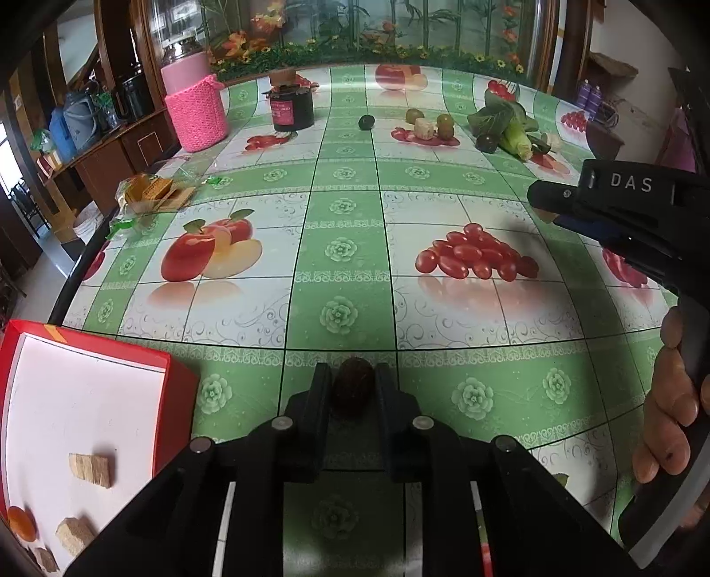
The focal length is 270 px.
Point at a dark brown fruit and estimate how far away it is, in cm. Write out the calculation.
Position in the image: (354, 390)
Opposite edges: (350, 418), (356, 356)
Size in pixels = √((356 − 350)² + (418 − 356)²) = 62 px
Physical size ≈ 2.9 cm
Depth = focal length × physical size / size in pixels = 270 × 2.9 / 62 = 12.6 cm
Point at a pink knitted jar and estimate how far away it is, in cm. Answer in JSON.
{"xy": [195, 111], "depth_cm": 24.8}
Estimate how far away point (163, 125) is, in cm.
85.0
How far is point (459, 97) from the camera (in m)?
0.35
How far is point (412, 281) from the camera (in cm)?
16.0
